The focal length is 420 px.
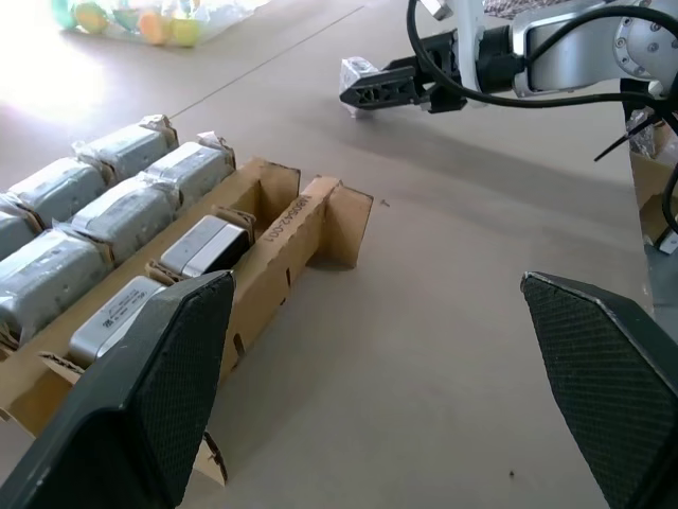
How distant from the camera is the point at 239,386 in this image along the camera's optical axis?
183 mm

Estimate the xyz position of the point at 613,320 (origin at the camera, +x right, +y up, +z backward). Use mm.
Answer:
(46, -11, -69)

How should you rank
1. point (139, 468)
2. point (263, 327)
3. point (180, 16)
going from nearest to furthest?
point (139, 468) → point (263, 327) → point (180, 16)

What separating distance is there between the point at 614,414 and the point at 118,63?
1.706 ft

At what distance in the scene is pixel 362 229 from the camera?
230 millimetres

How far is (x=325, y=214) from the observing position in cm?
23.6

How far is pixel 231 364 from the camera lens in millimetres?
186

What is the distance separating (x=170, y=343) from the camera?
0.067 m

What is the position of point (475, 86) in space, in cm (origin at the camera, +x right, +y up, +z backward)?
(9.6, 12.1, -29.5)

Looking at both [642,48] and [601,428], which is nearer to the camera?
[601,428]

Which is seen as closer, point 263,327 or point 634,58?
point 263,327

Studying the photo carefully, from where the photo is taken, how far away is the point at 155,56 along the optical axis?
457 millimetres

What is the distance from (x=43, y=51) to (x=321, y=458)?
1.716 feet

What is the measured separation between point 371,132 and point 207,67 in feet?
0.689

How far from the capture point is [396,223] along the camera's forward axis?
273 millimetres

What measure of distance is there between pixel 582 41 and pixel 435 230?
153 millimetres

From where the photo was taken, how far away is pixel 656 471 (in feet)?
0.200

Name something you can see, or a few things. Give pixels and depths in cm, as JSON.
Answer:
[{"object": "tray", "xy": [307, 227], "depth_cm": 22.0}]
